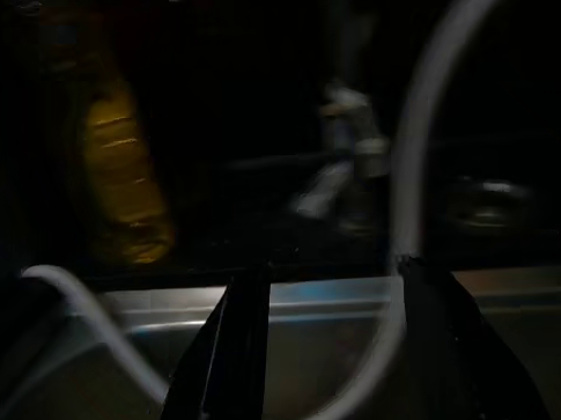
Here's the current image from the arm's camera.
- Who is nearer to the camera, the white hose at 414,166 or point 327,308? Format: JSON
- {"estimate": "white hose at 414,166"}
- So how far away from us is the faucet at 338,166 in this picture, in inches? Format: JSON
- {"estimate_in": 12.4}
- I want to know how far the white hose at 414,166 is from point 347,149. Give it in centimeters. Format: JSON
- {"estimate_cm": 4.4}
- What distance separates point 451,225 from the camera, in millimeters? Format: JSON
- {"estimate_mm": 356}
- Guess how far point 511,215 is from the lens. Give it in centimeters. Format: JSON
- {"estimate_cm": 34.8}
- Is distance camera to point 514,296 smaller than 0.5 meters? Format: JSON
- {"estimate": true}
